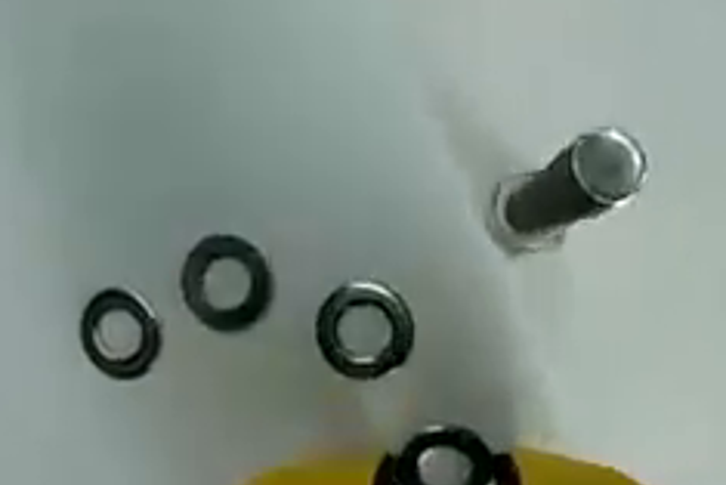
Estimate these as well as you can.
Give me the width of the washer at 220,248, please. In cm, please.
1.9
If I'm looking through this camera, how far away is the washer at 220,248, in cm?
12.6
